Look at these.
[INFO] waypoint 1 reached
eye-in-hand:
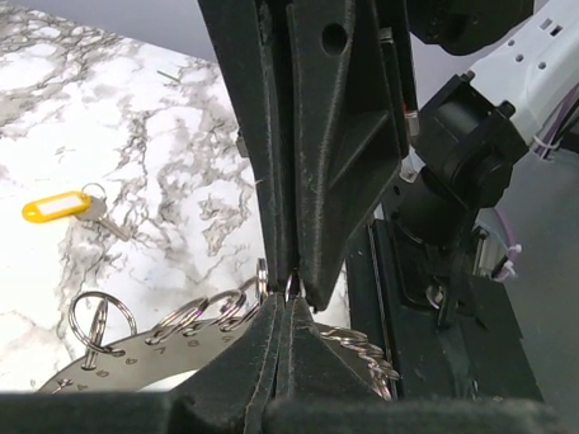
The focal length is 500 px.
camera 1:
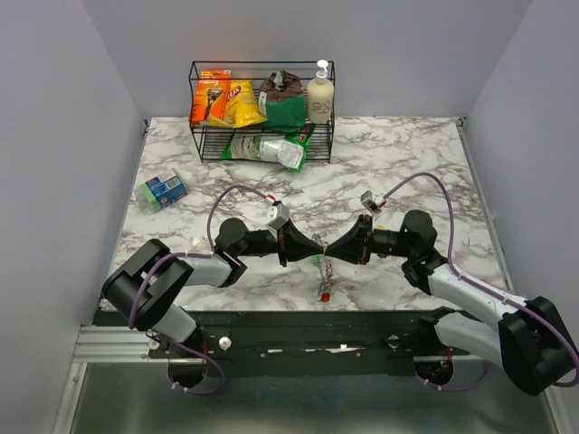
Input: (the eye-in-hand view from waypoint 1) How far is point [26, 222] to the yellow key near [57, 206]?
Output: 2.6 cm
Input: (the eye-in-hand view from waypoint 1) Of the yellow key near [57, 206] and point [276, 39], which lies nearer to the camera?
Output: point [276, 39]
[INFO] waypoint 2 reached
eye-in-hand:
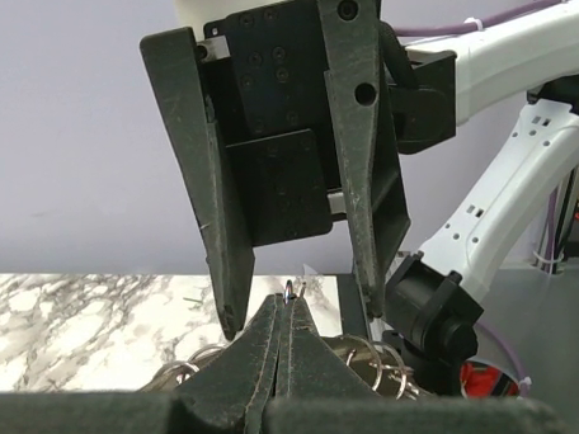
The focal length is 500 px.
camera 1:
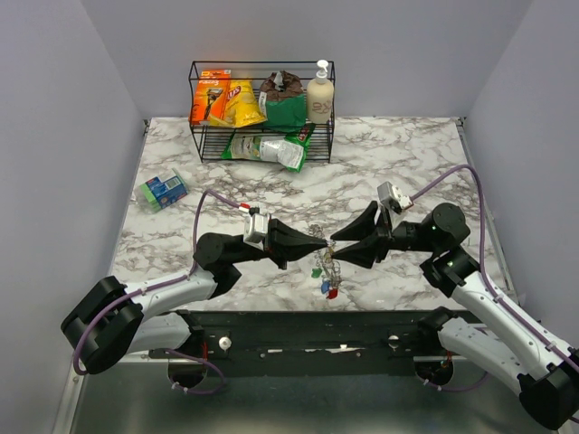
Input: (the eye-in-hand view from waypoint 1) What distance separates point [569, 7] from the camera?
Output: 36.3 cm
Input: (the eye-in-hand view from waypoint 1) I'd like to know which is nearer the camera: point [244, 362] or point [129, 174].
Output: point [244, 362]
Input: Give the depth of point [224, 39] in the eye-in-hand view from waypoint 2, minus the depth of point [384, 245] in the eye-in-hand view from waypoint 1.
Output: -26.5 cm
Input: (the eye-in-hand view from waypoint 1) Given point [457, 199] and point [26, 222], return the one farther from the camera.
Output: point [457, 199]
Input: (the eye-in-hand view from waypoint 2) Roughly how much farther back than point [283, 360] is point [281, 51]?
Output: 10.3 cm
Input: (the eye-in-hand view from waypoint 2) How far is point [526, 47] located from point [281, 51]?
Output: 25.8 cm
